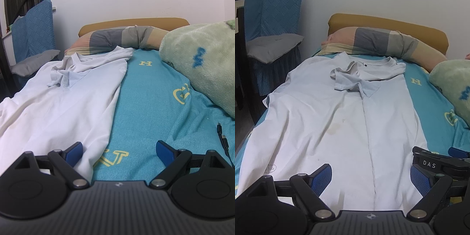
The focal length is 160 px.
Determine the distance from the grey cushion @ column 272, row 46 to the striped pillow @ column 383, row 42.
586 millimeters
Determine the distance from the white shirt @ column 335, row 128 to the surface at column 329, row 214.
260 millimeters
Determine the distance from the surface at column 406, row 93 to the surface at column 296, row 80.
341 millimeters
Determine the distance from the surface at column 332, row 156 to the surface at column 462, row 46.
1321 millimeters
Determine the distance from the surface at column 302, row 120 to the surface at column 240, row 70.
608 millimeters
